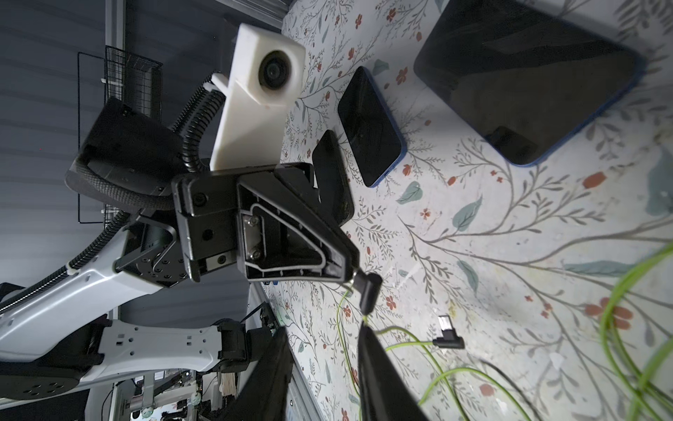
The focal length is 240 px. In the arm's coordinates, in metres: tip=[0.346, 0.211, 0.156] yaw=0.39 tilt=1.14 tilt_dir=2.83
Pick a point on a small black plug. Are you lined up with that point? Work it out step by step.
Small black plug: pixel (368, 291)
Spot straight below the gripper: (503, 303)
Gap right in the picture: about 0.006 m (as if seen from straight overhead; perspective puts the point's pixel left of the landing spot)
Gap up in the picture: about 0.018 m
Picture right, in the arm's axes = (cos(yaw), sin(yaw)) = (cos(0.39), sin(0.39)) = (0.925, 0.380)
Picture up, in the arm's axes = (-sin(yaw), cos(yaw)) = (-0.380, 0.925)
Move = gap right * picture right + gap up * picture up = 0.006 * (0.925, 0.380) + 0.018 * (-0.380, 0.925) = (-0.001, 0.019) m
Goal = tip + move = (0.346, 0.211) + (-0.001, 0.019) = (0.345, 0.230) m
Distance to move = sqrt((-0.001)^2 + 0.019^2) = 0.019 m
Lined up (within 0.02 m)? 0.019 < 0.02, so yes
